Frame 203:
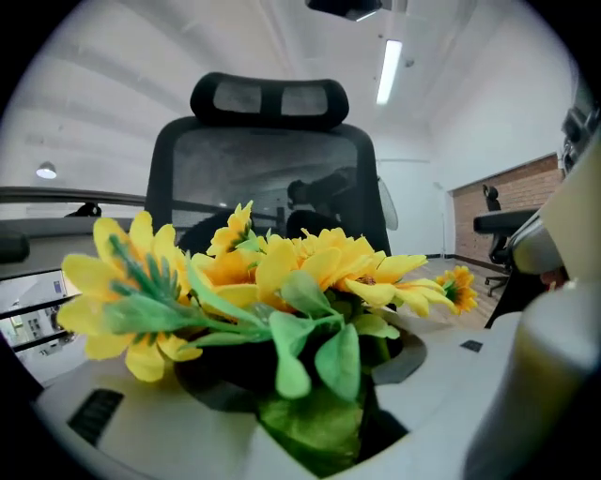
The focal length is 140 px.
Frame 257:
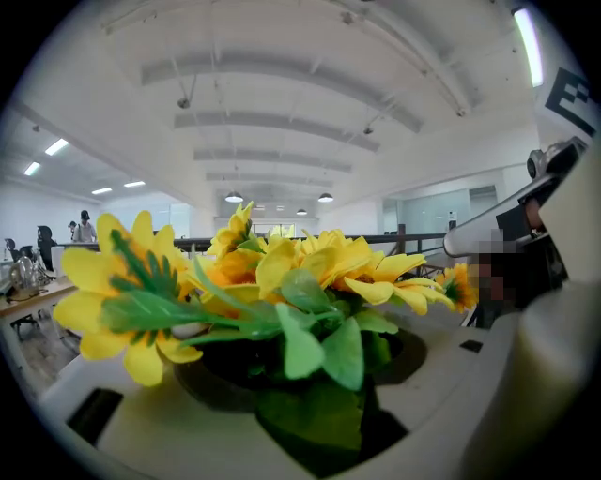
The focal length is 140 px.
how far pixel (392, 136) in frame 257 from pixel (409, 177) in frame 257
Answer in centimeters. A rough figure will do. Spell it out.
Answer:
One hundred twenty-one centimetres
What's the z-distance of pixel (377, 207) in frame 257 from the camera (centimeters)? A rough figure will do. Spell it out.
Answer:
Four hundred thirty-six centimetres
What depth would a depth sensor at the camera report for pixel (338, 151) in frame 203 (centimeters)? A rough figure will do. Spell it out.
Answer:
Twenty-eight centimetres
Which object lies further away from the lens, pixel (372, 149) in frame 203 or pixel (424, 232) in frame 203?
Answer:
Pixel (424, 232) in frame 203
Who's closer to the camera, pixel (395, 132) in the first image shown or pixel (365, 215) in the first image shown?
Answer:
Pixel (365, 215) in the first image shown
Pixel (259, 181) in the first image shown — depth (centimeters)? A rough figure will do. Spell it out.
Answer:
Twenty-two centimetres
